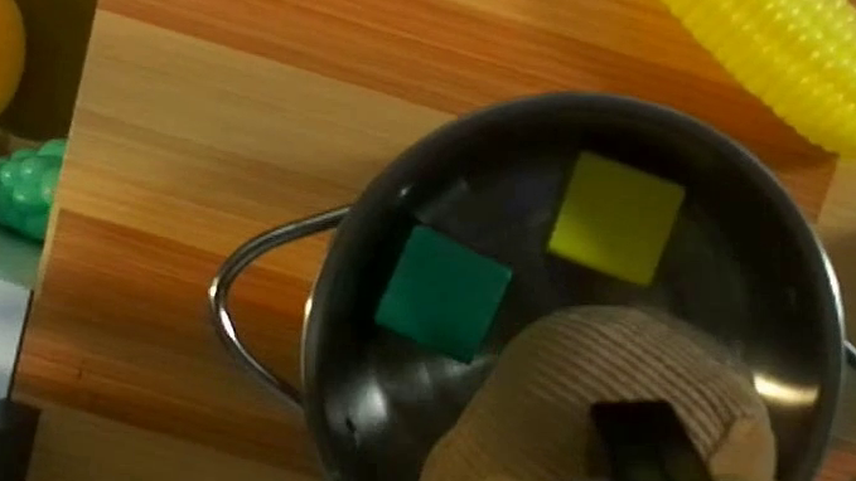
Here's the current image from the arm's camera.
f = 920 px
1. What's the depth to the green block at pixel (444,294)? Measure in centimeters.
23 centimeters
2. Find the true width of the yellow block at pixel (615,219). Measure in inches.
1 inch
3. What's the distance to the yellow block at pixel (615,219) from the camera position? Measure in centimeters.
23 centimeters
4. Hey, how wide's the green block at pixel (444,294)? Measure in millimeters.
27 millimeters
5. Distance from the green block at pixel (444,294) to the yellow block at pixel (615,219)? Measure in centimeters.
5 centimeters
